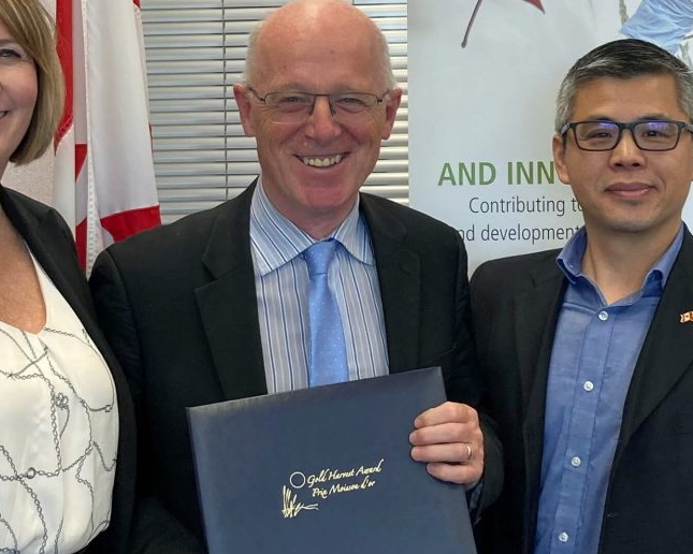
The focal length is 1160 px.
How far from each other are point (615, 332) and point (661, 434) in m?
0.23

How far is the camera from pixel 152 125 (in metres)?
3.92

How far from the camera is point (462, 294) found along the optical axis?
2320 millimetres

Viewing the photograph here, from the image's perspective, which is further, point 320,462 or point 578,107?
point 578,107

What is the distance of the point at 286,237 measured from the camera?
7.17 feet

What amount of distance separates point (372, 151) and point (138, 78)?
3.87 feet

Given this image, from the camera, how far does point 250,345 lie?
2.09 m

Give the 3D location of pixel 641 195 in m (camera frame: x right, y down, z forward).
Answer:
(0.57, -0.16, 2.24)

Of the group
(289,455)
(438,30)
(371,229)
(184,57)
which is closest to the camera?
(289,455)

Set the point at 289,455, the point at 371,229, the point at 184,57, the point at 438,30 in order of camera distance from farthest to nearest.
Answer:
the point at 184,57, the point at 438,30, the point at 371,229, the point at 289,455

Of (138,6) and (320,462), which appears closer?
(320,462)

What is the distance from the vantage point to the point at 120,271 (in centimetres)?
217

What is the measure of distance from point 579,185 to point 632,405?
45 centimetres

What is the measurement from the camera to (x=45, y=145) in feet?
6.93

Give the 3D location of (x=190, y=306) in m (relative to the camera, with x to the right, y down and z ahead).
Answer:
(-0.29, 0.05, 2.13)

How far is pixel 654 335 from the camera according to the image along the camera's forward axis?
86.0 inches

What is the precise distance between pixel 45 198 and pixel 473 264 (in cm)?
138

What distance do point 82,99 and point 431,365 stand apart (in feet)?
4.65

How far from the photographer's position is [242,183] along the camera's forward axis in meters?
3.96

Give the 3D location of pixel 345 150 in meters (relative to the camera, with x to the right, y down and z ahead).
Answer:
(0.00, -0.24, 2.15)

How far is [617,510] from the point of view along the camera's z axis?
213 cm

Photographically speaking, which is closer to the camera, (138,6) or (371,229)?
(371,229)

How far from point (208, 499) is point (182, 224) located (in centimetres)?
60
